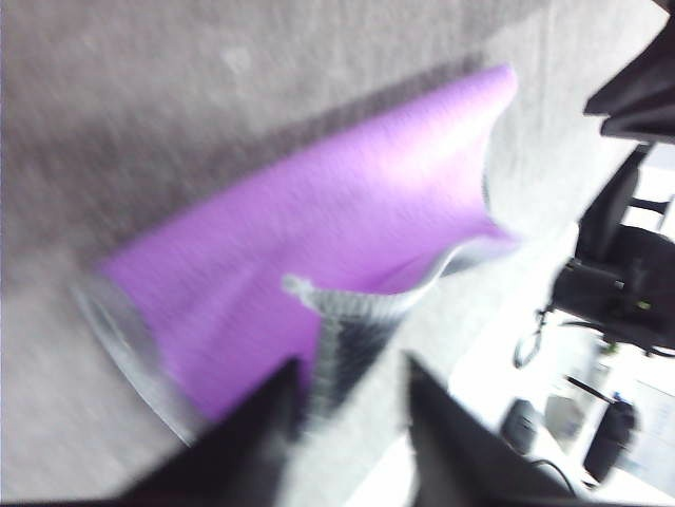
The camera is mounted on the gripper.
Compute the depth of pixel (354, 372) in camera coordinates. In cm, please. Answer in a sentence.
The scene depth at pixel (354, 372) is 11.6 centimeters.
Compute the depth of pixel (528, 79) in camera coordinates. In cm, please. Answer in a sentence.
The scene depth at pixel (528, 79) is 31.2 centimeters.
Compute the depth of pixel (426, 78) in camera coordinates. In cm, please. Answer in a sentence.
The scene depth at pixel (426, 78) is 22.3 centimeters.
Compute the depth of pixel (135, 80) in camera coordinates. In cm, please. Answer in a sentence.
The scene depth at pixel (135, 80) is 12.4 centimeters.
